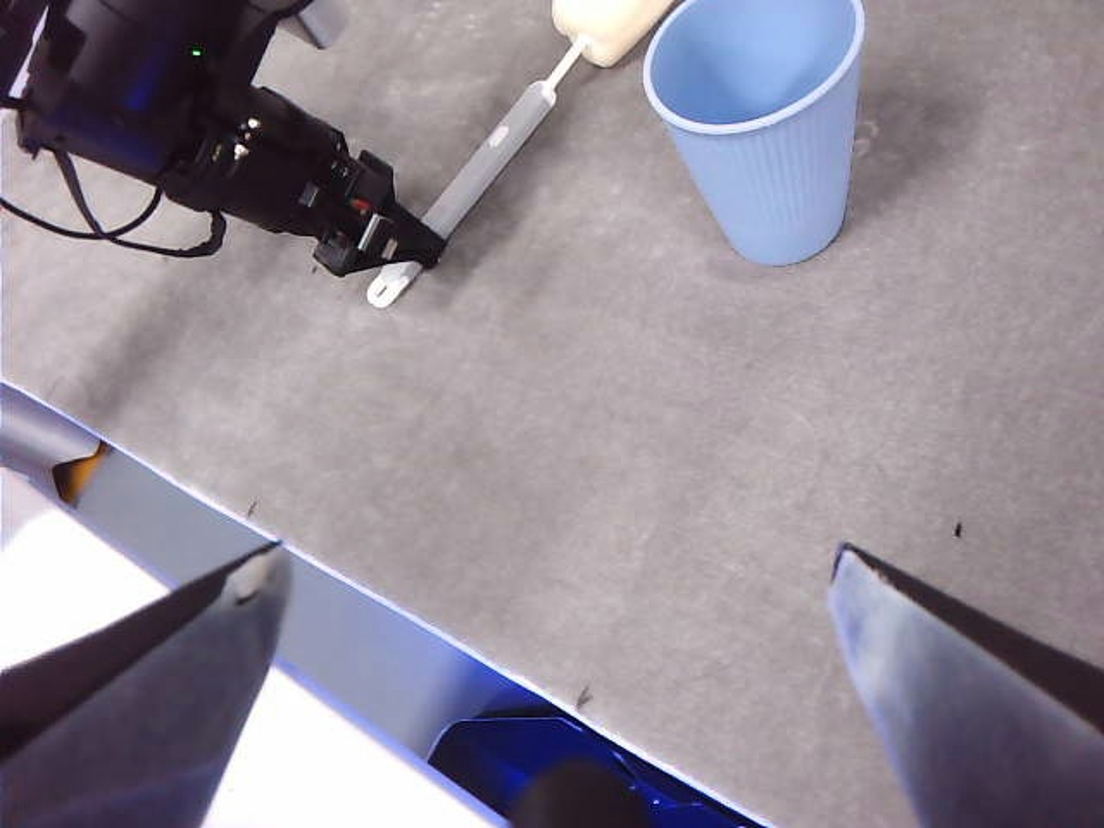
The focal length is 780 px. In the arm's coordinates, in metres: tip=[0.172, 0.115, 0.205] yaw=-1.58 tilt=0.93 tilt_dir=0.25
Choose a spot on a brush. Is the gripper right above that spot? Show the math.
Brush: at (492, 156)
Going straight down, the gripper lands at: (728, 724)
Offset right in the picture ≈ -0.103 m
Offset up in the picture ≈ 0.309 m
Picture right, in the arm's axes = (cos(yaw), sin(yaw)) = (cos(-1.58), sin(-1.58)) = (-0.009, -1.000)
Picture up, in the arm's axes = (-sin(yaw), cos(yaw)) = (1.000, -0.009)
Move = offset right × picture right + offset up × picture up = -0.103 × (-0.009, -1.000) + 0.309 × (1.000, -0.009) = (0.310, 0.100) m
New position = tip + move = (0.172, 0.115) + (0.310, 0.100) = (0.482, 0.215) m
Distance to move = √(0.310² + 0.100²) = 0.326 m
Lined up (within 0.02 m)? 0.326 ≥ 0.02, so no
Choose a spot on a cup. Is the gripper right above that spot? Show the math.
Cup: at (759, 121)
Going straight down, the gripper lands at: (728, 724)
Offset right in the picture ≈ 0.044 m
Offset up in the picture ≈ 0.184 m
Picture right, in the arm's axes = (cos(yaw), sin(yaw)) = (cos(-1.58), sin(-1.58)) = (-0.009, -1.000)
Picture up, in the arm's axes = (-sin(yaw), cos(yaw)) = (1.000, -0.009)
Move = offset right × picture right + offset up × picture up = 0.044 × (-0.009, -1.000) + 0.184 × (1.000, -0.009) = (0.184, -0.046) m
New position = tip + move = (0.172, 0.115) + (0.184, -0.046) = (0.356, 0.069) m
Distance to move = √(0.184² + (-0.046)²) = 0.190 m
Lined up (within 0.02 m)? 0.190 ≥ 0.02, so no
